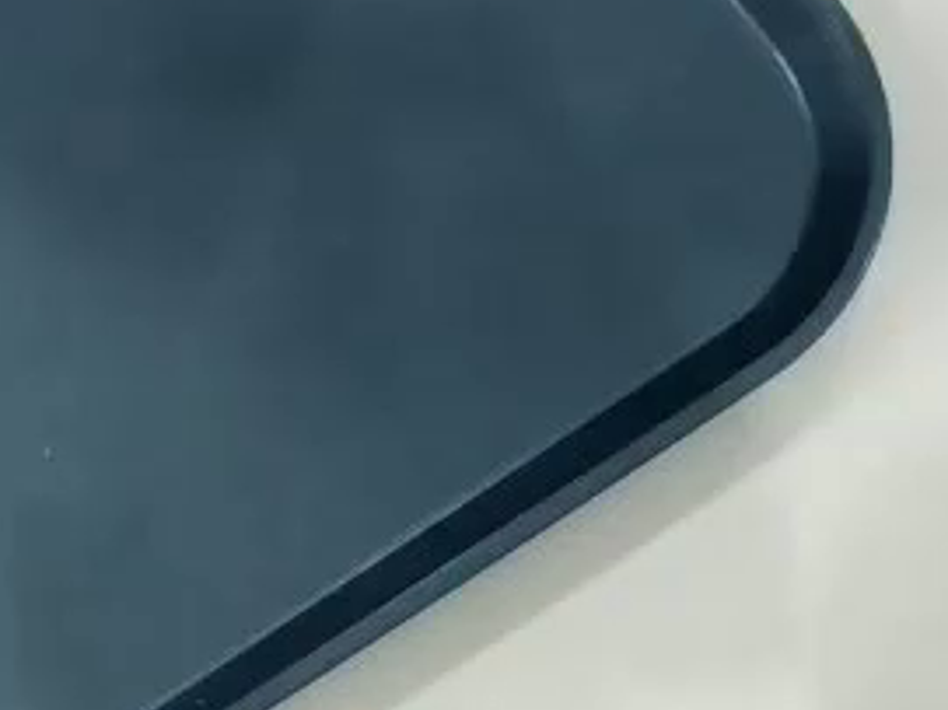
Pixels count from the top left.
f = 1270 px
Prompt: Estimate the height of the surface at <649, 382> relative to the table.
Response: It's 0 millimetres up.

